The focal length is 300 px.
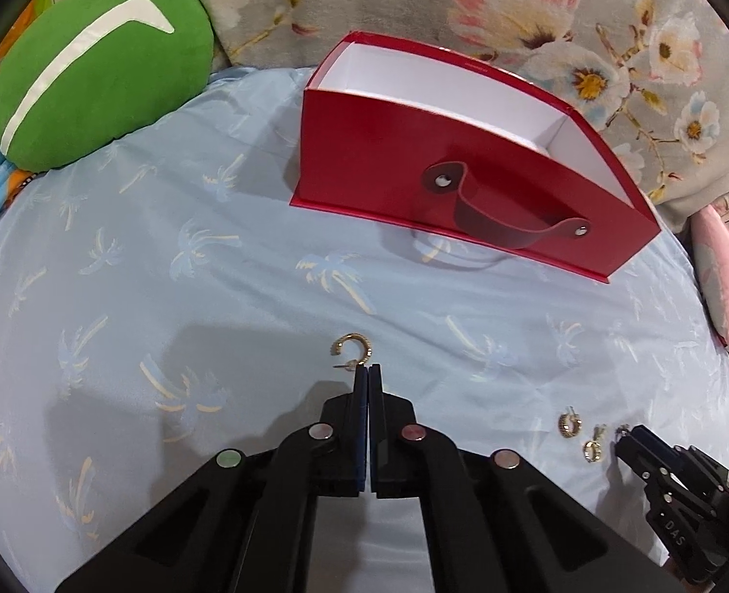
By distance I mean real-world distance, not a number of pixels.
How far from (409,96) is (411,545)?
448mm

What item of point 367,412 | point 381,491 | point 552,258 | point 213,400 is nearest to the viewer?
point 381,491

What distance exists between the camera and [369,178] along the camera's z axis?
0.188 m

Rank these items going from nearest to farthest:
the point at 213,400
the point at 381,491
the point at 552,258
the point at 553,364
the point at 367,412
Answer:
the point at 381,491, the point at 367,412, the point at 213,400, the point at 553,364, the point at 552,258

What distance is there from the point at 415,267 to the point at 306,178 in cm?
9.7

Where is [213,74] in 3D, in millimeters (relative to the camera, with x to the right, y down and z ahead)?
(-237, -346, 325)

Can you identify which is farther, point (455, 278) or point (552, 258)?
point (552, 258)

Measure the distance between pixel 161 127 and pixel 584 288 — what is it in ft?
1.573

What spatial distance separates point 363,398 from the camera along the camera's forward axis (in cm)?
9.2

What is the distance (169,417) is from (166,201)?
0.160 meters

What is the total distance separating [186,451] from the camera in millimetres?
105

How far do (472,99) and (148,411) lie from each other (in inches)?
18.10

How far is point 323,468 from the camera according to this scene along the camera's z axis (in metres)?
0.065

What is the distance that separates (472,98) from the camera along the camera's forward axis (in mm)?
319

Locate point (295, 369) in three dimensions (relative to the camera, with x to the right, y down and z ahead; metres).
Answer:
(-0.034, 0.035, 0.140)

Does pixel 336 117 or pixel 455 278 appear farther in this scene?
pixel 455 278

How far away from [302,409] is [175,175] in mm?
217

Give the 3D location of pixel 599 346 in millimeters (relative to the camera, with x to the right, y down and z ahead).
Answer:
(197, 42, 191)

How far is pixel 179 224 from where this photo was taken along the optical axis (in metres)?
0.175

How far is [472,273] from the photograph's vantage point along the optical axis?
0.669 feet

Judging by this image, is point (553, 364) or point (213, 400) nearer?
point (213, 400)

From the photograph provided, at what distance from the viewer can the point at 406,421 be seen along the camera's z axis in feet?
0.267

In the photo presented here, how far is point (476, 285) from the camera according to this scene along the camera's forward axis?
19.8cm
